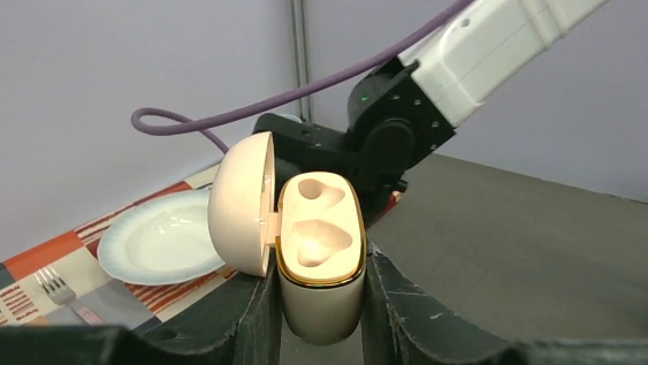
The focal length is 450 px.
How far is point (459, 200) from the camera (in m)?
0.699
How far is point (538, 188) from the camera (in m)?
0.715
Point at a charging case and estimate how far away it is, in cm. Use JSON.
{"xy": [314, 232], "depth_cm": 11.8}
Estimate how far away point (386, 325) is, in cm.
8.5
